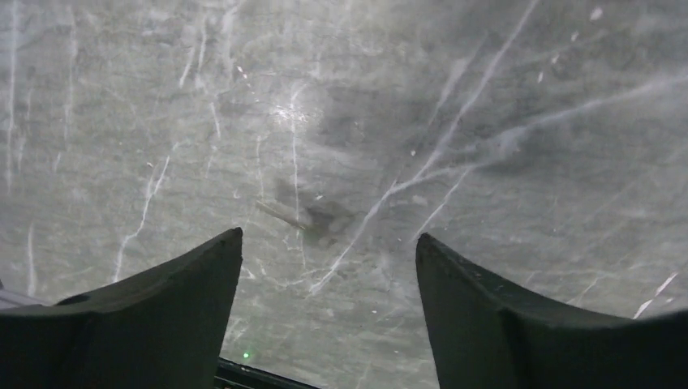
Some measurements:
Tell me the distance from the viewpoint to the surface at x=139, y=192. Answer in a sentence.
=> The photo places the surface at x=139, y=192 at a depth of 244 mm.
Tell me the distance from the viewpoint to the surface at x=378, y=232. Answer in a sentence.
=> The depth at the surface at x=378, y=232 is 219 mm.
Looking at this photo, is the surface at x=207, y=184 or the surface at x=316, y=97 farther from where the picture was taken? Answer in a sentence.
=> Between the surface at x=207, y=184 and the surface at x=316, y=97, the one lying at greater depth is the surface at x=207, y=184.
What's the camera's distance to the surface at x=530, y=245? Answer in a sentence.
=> The camera is separated from the surface at x=530, y=245 by 201 mm.
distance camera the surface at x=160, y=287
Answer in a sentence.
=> The surface at x=160, y=287 has a depth from the camera of 85 mm.
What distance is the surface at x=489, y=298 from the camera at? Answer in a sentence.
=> The distance between the camera and the surface at x=489, y=298 comes out to 79 mm.
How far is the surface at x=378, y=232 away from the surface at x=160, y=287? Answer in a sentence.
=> The distance separating the surface at x=378, y=232 and the surface at x=160, y=287 is roughly 149 mm.
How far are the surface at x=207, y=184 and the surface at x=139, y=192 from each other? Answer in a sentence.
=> The real-world distance between the surface at x=207, y=184 and the surface at x=139, y=192 is approximately 56 mm.
